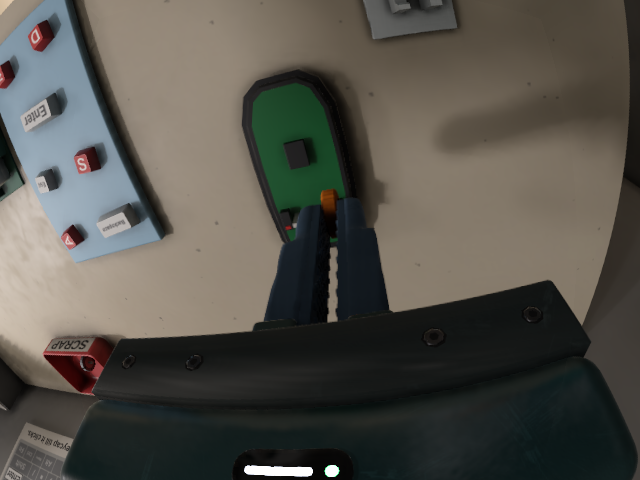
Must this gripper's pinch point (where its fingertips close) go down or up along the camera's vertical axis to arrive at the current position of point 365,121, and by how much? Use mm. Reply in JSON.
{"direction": "up", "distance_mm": 61}

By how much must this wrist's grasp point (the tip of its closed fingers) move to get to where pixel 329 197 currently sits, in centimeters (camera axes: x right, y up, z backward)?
(-0.2, 1.0, 0.6)

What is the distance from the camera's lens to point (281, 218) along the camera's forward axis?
203mm

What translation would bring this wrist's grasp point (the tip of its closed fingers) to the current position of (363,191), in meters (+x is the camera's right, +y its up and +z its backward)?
(0.022, 0.022, -0.058)

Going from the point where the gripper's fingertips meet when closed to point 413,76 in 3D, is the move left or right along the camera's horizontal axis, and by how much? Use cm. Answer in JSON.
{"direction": "right", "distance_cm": 4.8}

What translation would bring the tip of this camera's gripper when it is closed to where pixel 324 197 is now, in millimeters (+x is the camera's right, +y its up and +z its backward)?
(-4, 10, 6)

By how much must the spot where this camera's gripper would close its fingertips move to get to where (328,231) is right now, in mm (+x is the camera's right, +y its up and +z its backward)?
(-3, -5, 5)

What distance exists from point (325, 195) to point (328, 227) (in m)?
0.015

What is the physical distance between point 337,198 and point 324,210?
0.038 ft

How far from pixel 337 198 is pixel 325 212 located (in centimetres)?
1.2

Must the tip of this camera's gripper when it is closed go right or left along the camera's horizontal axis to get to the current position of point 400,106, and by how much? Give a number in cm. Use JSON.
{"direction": "right", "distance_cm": 4.1}

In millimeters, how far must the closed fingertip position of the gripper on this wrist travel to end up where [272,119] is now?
71

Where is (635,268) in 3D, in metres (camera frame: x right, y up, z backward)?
(0.493, -0.045, -0.340)

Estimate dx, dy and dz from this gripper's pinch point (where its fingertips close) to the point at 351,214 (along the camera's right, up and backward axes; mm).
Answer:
(6, 1, 22)

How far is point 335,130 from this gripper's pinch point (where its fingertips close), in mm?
58

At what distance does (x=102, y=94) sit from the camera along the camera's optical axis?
174mm

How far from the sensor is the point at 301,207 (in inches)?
8.03

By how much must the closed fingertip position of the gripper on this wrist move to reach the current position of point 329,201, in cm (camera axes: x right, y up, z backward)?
(-0.2, 0.8, 0.8)

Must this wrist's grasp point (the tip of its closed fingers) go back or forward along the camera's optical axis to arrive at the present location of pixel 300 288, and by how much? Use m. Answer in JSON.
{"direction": "back", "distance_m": 0.054}

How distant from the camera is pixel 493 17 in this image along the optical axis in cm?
14.3
